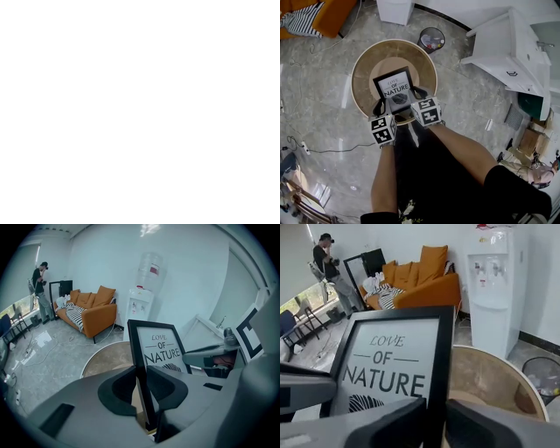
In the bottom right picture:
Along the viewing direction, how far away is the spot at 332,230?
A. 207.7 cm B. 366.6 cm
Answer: A. 207.7 cm
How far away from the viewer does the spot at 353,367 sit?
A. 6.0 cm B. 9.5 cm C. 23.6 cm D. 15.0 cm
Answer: D. 15.0 cm
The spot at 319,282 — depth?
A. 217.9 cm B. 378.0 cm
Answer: A. 217.9 cm
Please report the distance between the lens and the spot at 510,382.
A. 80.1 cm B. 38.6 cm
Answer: B. 38.6 cm
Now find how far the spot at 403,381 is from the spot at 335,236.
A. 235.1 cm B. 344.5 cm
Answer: B. 344.5 cm
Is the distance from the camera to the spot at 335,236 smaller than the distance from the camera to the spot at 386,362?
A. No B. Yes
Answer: A. No
